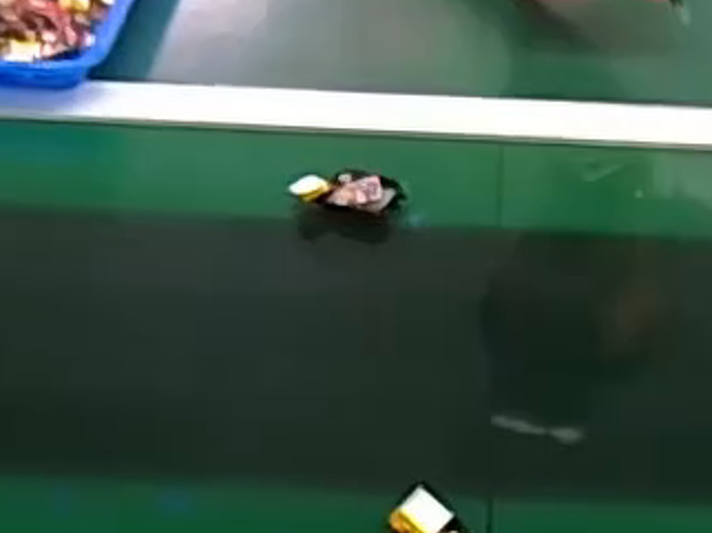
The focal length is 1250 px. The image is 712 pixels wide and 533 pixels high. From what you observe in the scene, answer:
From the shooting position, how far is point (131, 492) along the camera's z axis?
0.58m

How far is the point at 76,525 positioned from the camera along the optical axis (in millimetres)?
560

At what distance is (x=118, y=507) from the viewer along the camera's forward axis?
0.57 metres

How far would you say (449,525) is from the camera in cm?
52.9

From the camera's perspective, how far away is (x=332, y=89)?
896mm

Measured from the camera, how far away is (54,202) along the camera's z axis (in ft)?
2.43

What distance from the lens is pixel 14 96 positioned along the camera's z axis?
80.4 cm

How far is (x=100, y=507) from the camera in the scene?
56.8 cm
